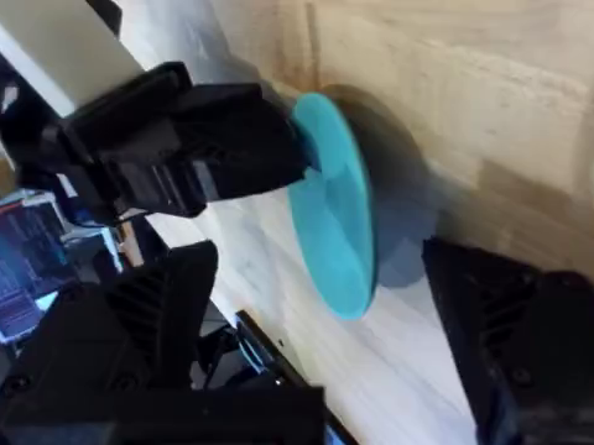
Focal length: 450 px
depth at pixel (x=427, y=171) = 190 millimeters
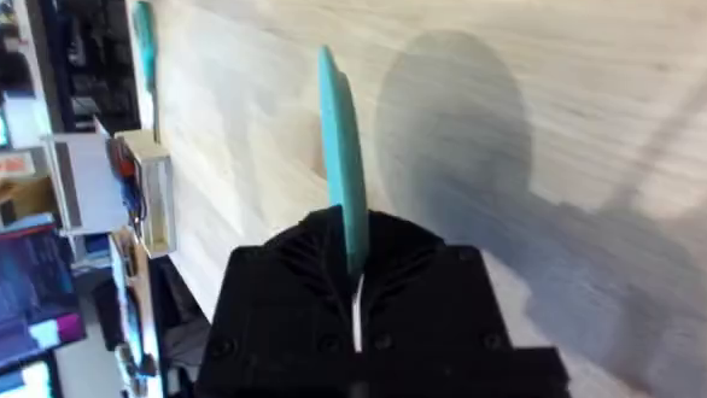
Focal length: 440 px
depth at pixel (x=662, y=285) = 163 millimeters
